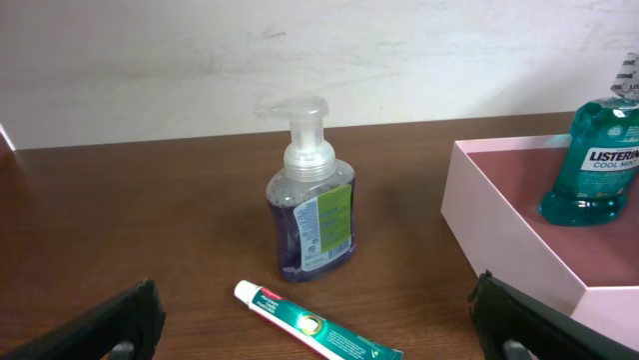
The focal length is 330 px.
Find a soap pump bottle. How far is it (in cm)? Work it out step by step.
Location: (312, 186)
Edges: (266, 194), (354, 183)
Span in pixels = √((354 - 266)² + (194 - 183)²) = 89 px
Physical span ≈ 7.3 cm
Depth = focal length · physical span / span in pixels = 330 · 7.3 / 89 = 27.1 cm
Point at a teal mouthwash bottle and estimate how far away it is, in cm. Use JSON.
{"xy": [584, 201], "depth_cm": 32.8}
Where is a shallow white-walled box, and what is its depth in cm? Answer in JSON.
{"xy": [495, 198], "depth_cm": 25.9}
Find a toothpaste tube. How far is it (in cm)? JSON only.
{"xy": [331, 340], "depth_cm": 24.0}
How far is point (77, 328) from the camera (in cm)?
6.5
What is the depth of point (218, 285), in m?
0.31
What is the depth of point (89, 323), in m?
0.07
